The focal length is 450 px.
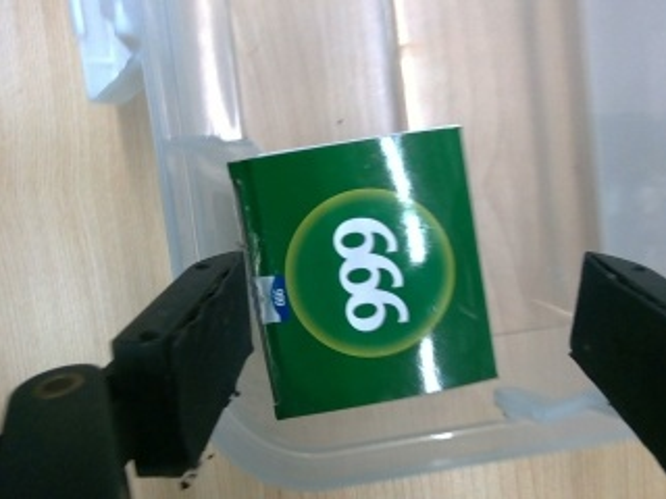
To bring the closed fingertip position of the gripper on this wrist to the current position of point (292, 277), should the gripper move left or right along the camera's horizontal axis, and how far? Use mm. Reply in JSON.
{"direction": "left", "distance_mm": 31}

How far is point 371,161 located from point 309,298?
0.156ft

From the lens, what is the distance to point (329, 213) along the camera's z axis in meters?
0.143

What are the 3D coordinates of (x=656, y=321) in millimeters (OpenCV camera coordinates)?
(54, 12, 70)

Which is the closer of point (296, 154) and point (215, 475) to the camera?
point (296, 154)

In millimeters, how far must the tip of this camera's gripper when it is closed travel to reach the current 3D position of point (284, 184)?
54

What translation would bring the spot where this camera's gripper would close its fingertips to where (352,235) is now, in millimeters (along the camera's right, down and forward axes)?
(-12, -13, 32)

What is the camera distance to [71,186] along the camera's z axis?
223 millimetres

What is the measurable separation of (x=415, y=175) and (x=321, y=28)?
117 millimetres

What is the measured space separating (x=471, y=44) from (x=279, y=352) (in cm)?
17.4

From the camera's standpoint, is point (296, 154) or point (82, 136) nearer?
point (296, 154)

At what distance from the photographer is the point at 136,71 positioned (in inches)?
5.65

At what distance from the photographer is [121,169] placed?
22.2 cm

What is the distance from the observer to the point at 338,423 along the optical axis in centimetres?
22.6

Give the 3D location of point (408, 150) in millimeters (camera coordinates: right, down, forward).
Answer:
(24, -31, 141)

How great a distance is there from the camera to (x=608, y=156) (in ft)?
0.720

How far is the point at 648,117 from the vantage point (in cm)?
21.9

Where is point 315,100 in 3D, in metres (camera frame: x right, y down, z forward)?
(-0.008, -0.072, 0.219)

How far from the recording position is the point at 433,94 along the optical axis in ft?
0.717

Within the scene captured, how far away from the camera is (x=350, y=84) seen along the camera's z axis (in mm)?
219

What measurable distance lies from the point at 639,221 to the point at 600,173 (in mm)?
33

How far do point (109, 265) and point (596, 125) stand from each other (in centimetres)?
25.0

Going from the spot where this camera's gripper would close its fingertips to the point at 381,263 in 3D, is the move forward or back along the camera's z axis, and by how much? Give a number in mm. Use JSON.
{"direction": "forward", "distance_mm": 32}

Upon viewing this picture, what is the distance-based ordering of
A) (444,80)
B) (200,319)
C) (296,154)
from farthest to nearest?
(444,80), (296,154), (200,319)

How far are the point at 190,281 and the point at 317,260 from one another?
2.44 inches

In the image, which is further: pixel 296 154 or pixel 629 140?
pixel 629 140

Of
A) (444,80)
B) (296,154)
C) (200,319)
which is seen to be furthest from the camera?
(444,80)
